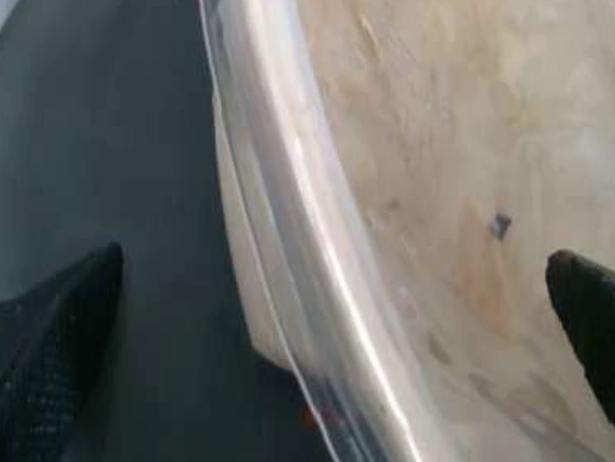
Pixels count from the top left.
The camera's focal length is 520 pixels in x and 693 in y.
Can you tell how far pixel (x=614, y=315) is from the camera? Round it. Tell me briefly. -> The estimated depth of pixel (x=614, y=315) from the camera is 10cm.
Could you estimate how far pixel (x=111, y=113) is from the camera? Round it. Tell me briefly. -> Measured from the camera, pixel (x=111, y=113) is 14cm away.
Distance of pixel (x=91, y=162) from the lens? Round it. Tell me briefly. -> The z-distance from the camera to pixel (x=91, y=162) is 13cm.
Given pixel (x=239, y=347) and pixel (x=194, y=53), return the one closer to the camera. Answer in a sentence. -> Of pixel (x=239, y=347) and pixel (x=194, y=53), the lower depth value goes to pixel (x=239, y=347).
